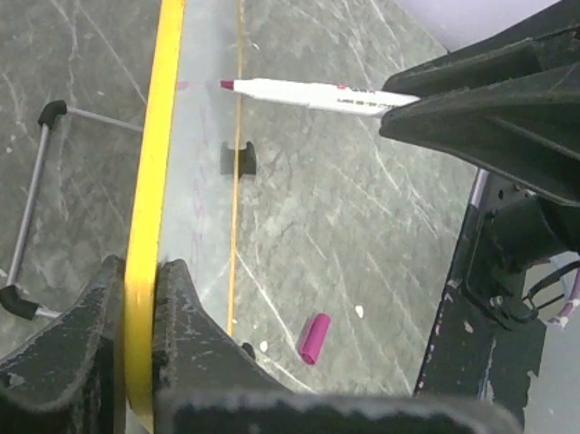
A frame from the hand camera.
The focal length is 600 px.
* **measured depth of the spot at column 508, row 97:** 8.4 inches
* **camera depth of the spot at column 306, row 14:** 25.5 inches
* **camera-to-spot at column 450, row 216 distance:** 25.6 inches
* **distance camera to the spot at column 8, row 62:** 15.6 inches
